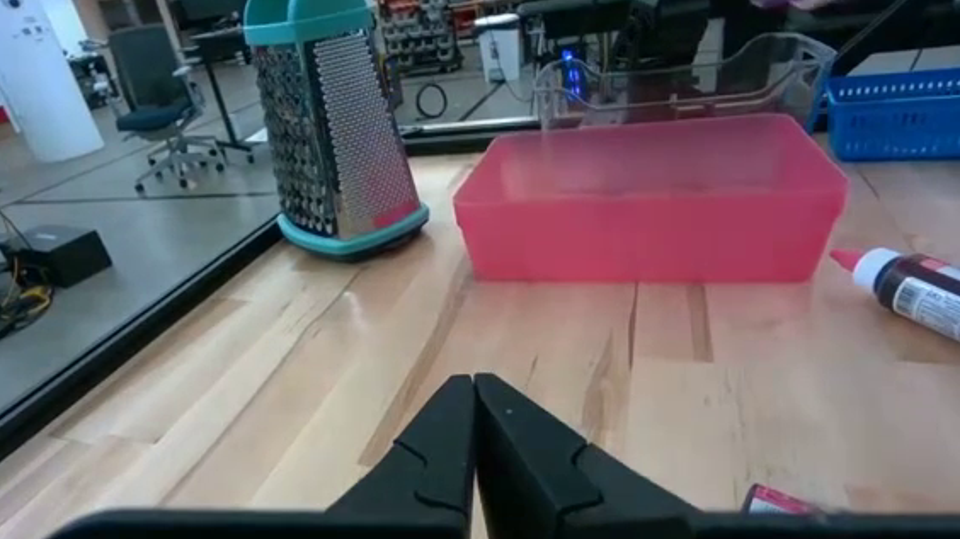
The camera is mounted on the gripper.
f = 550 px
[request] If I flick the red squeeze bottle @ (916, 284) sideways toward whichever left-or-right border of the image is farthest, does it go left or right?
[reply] left
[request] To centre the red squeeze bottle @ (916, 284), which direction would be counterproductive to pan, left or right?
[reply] left
